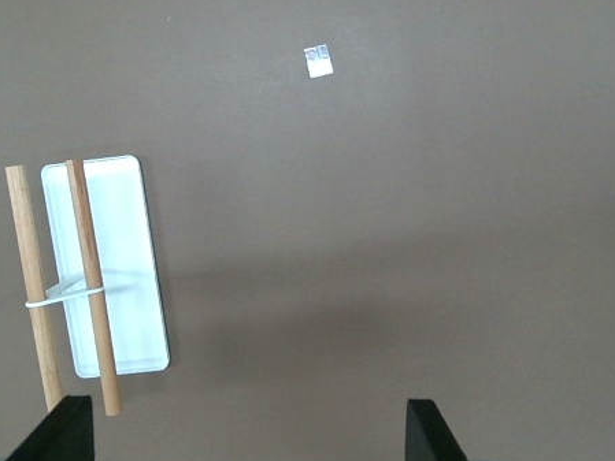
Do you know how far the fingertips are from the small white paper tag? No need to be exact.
About 44 centimeters.
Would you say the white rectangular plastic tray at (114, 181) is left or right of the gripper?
Left.
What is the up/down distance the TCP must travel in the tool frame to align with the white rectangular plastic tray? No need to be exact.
Up 6 centimeters.
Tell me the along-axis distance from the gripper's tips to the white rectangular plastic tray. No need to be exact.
About 41 centimeters.
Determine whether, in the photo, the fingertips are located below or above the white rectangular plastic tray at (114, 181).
Below.
